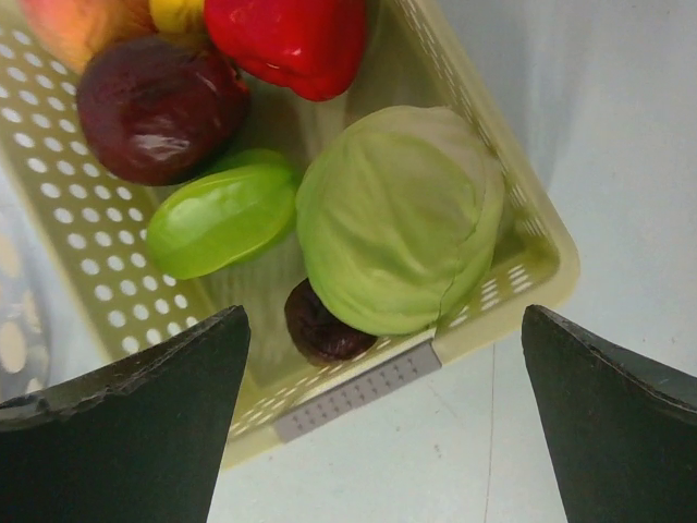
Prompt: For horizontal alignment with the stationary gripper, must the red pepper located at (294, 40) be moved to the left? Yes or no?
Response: no

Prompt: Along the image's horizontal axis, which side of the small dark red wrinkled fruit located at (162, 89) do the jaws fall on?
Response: right

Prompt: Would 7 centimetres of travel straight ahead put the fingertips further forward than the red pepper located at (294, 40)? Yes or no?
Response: no

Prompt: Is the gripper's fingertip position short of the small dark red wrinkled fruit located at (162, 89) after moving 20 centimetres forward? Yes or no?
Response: no

